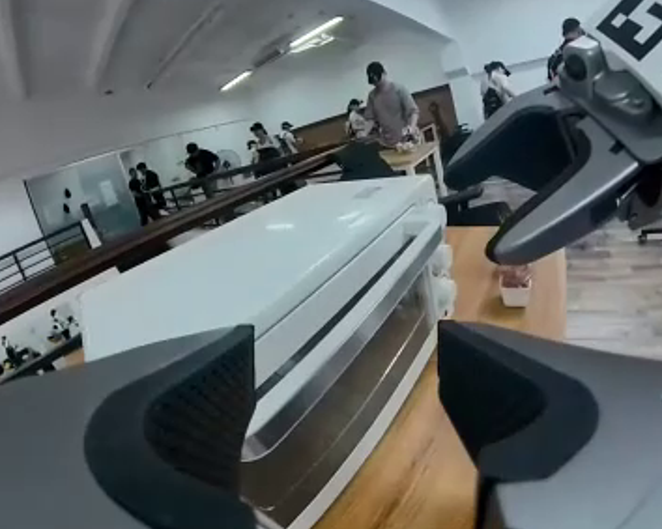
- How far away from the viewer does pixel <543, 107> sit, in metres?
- Pixel <543, 107> sits 0.139 m from the camera.
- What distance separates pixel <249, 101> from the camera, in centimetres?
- The depth of pixel <249, 101> is 503.1 cm.
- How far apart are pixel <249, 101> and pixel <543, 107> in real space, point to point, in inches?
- Measured in 3D, the distance from pixel <249, 101> to pixel <543, 107> is 240.9 in.
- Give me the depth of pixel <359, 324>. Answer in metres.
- The distance from the camera to pixel <359, 324> is 0.186 m.
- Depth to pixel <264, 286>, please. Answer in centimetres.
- Along the camera's viewing axis, pixel <264, 286> is 21.3 cm out.
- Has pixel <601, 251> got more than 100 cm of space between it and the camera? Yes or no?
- yes
